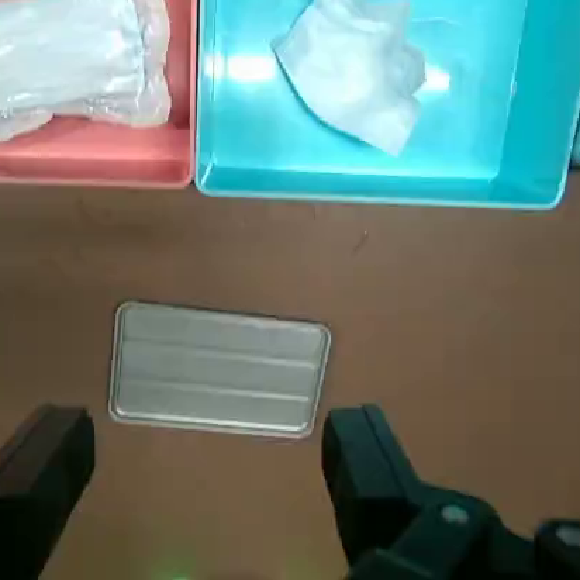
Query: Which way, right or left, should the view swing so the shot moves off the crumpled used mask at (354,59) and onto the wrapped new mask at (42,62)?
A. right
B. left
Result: B
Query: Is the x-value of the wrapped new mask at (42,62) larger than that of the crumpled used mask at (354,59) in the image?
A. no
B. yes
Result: A
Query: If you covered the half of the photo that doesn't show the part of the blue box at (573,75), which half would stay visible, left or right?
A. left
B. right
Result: B
